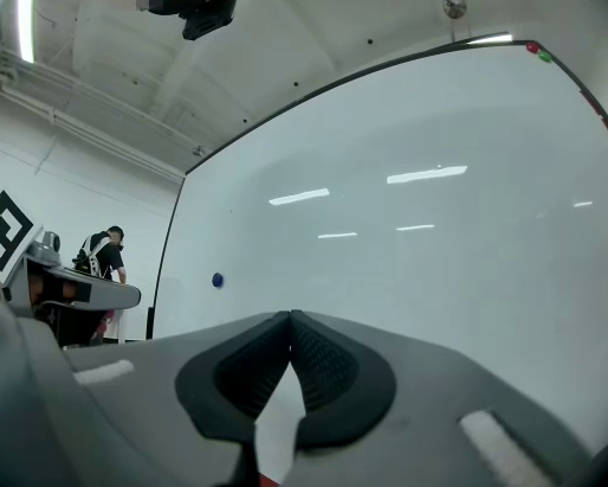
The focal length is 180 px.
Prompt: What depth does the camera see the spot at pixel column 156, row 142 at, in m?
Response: 1.98

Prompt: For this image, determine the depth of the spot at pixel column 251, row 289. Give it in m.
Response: 0.30

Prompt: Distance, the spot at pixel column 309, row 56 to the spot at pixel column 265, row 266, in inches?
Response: 99

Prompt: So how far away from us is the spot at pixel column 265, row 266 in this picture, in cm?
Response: 29

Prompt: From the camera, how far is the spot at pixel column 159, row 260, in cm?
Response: 220

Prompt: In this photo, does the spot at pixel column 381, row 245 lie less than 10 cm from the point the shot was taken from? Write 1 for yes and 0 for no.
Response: 0

